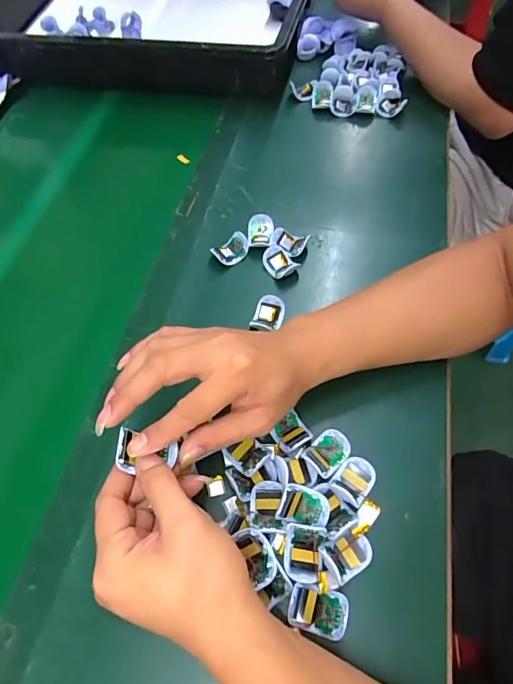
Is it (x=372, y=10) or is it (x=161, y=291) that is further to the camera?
(x=372, y=10)

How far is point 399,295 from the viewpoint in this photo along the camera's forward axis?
15.26 inches

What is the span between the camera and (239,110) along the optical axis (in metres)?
0.648

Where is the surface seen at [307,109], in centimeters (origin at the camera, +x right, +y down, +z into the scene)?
(7.8, -35.5, 64.5)

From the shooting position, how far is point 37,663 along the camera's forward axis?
1.011ft

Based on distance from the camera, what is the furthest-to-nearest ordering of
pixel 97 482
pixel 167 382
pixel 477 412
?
pixel 477 412, pixel 97 482, pixel 167 382

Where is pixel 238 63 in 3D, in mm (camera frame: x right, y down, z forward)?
(-26, -405, 618)

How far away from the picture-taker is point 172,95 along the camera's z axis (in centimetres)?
69.2

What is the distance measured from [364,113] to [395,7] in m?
0.164

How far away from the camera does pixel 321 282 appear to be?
47.8cm

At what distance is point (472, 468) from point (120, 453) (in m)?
0.434

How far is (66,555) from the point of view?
0.346 m

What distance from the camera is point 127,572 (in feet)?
0.787

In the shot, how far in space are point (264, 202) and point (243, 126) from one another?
0.169 meters

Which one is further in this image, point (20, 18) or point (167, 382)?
point (20, 18)

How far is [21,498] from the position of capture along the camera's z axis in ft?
2.660

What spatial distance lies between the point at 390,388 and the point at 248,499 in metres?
0.170

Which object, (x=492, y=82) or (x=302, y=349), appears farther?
(x=492, y=82)

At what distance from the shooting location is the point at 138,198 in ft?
2.713

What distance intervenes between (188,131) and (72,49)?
0.675ft

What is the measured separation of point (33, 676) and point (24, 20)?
1.150 m

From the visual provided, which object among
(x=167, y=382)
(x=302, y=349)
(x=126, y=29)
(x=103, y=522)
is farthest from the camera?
(x=126, y=29)

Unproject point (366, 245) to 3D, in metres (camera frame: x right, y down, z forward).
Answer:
(0.131, -0.115, 0.503)
